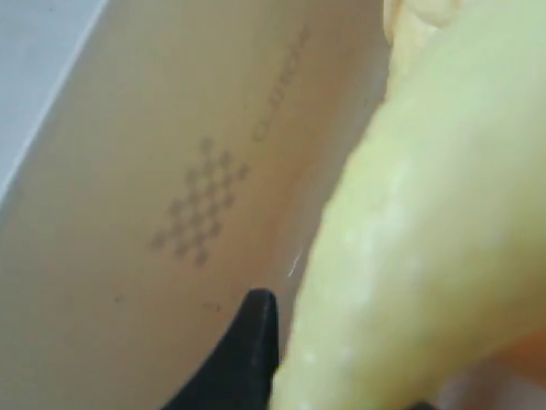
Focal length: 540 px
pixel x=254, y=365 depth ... 86 millimeters.
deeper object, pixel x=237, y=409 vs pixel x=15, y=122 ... Pixel x=15, y=122.
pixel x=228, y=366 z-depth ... 87 millimeters.
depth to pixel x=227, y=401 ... 77 millimeters.
